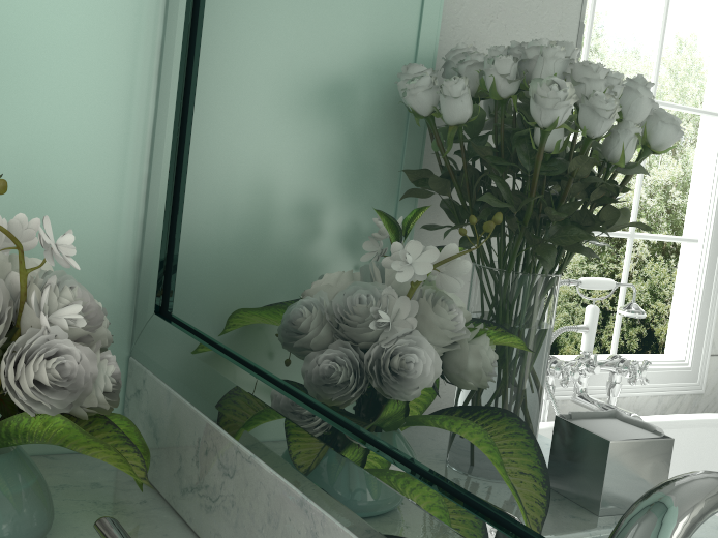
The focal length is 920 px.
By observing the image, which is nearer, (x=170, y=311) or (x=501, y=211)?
(x=501, y=211)

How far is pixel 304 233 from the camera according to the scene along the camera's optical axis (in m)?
0.87

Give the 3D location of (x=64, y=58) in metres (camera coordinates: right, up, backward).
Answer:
(-0.37, 0.27, -1.14)

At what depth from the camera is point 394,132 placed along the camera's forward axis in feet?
2.46

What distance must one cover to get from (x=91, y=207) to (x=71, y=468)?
34 cm

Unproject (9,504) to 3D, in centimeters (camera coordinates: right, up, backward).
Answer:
(-35, -23, -91)

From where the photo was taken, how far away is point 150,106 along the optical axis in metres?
1.20

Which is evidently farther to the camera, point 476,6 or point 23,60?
point 23,60

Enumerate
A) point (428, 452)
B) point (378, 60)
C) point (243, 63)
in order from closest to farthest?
point (428, 452) < point (378, 60) < point (243, 63)

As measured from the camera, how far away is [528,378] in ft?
2.00

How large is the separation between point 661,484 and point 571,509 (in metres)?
0.07

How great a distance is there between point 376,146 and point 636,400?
33 cm

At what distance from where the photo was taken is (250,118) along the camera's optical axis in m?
0.98

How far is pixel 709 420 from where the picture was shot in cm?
49

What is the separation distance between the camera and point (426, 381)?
702 millimetres

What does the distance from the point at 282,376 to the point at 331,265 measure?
14 centimetres

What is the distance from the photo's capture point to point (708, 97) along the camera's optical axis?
0.50 meters

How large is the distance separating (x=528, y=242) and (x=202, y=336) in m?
0.55

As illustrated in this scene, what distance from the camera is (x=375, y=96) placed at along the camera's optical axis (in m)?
0.78

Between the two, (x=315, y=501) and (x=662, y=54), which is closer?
(x=662, y=54)

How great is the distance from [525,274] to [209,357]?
0.49 meters

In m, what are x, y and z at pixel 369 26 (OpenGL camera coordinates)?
(0.01, 0.21, -0.79)

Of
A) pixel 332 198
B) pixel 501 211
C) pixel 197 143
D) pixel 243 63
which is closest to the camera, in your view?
pixel 501 211
